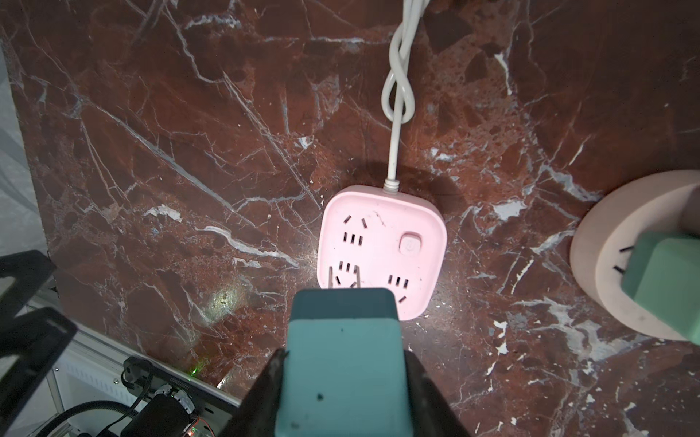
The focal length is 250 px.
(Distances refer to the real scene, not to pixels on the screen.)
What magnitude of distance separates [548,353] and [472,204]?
0.145 meters

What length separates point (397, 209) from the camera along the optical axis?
18.4cm

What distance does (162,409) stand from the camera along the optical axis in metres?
0.339

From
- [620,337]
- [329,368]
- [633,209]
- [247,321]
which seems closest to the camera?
[329,368]

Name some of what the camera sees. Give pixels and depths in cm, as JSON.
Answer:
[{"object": "teal plastic plug block", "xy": [343, 333], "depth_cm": 8.4}, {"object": "pink square socket box", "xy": [382, 242], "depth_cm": 19.4}]

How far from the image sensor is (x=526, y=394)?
23.3 cm

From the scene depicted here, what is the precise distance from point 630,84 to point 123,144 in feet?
1.428

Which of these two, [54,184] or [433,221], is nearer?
[433,221]

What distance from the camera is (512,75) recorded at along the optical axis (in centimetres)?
16.8

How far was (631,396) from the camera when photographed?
0.208 metres

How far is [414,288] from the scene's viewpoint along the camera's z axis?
0.649 feet

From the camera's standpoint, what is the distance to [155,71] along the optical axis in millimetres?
236

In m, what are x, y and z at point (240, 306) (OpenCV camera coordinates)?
(-0.121, 0.097, 0.296)

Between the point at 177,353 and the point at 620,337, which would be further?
the point at 177,353

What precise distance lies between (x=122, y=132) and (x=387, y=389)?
344mm

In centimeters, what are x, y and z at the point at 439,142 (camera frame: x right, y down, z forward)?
(7.6, -5.7, 19.1)

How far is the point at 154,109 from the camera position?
0.812 ft

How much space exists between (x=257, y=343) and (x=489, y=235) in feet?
0.921
